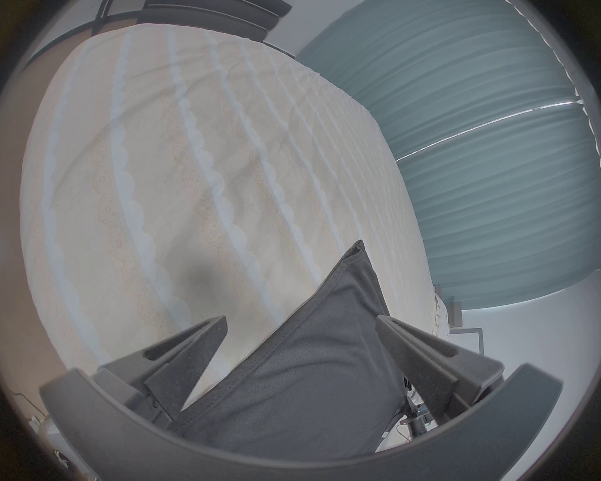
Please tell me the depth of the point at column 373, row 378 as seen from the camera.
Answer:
0.259 metres
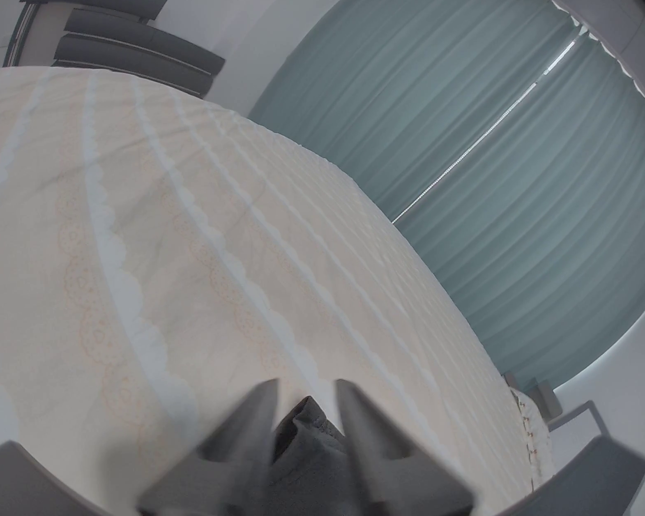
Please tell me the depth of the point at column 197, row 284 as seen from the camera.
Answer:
0.115 metres
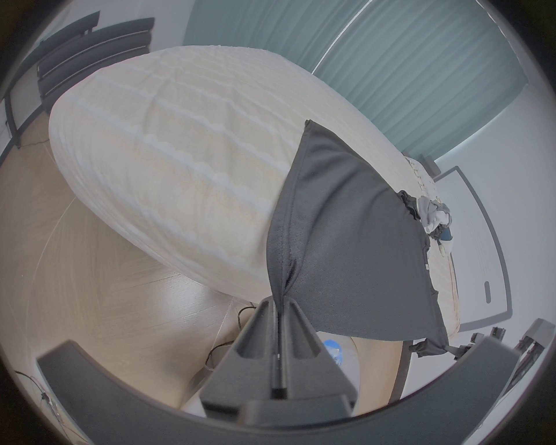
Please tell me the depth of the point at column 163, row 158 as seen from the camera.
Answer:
0.136 metres
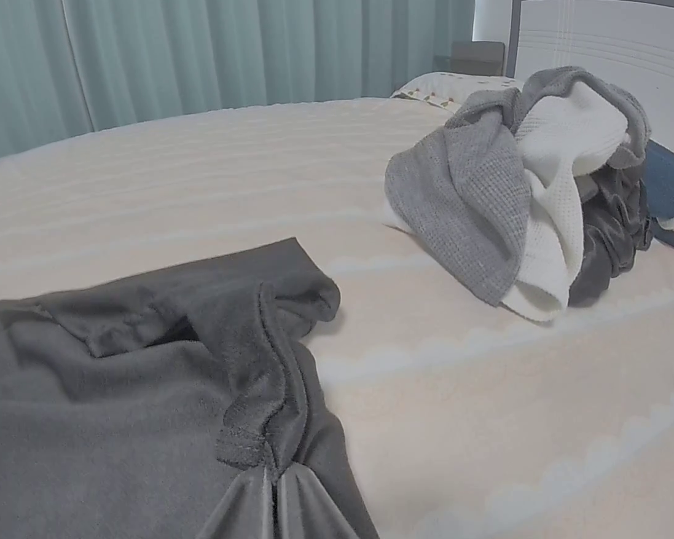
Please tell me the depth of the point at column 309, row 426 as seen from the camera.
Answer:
0.103 metres
